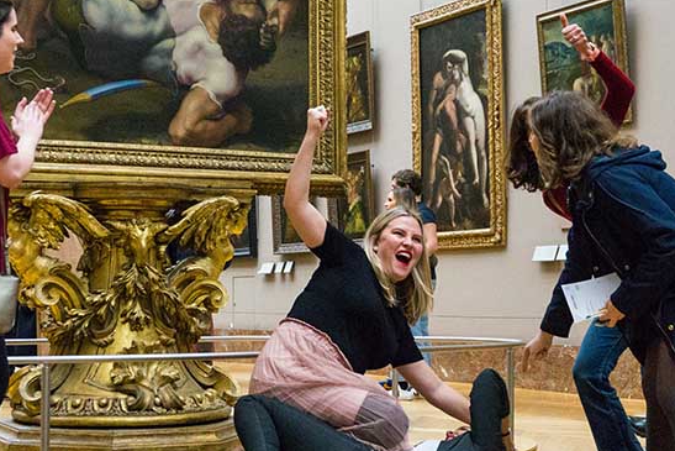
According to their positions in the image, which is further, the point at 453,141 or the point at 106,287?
the point at 453,141

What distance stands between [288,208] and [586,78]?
242 inches

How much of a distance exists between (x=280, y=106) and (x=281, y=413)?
95.4 inches

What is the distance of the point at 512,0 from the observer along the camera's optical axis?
10.8 meters

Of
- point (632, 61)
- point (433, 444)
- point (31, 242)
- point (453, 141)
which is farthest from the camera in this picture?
point (453, 141)

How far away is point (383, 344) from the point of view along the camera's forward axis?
434cm

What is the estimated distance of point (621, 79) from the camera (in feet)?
15.5

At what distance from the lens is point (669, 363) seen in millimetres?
3822

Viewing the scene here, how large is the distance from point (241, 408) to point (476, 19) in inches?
310

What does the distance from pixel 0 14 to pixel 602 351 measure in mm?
2632

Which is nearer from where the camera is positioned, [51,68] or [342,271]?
[342,271]

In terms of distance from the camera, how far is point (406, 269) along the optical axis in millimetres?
4377

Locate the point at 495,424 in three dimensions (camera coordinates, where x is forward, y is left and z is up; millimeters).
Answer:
(4088, -563, -709)

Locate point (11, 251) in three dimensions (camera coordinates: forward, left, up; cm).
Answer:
(522, 151, -12)

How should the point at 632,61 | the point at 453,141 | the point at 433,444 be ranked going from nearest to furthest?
the point at 433,444 → the point at 632,61 → the point at 453,141

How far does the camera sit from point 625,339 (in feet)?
14.2

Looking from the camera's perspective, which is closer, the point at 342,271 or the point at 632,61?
the point at 342,271

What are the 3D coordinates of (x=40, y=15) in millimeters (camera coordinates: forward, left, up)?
(5265, 1382, 975)

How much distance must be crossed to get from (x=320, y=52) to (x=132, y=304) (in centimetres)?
175

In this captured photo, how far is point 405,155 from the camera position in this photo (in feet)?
40.6

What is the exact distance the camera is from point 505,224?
10768mm

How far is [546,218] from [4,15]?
7284 millimetres

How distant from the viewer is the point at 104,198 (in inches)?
213
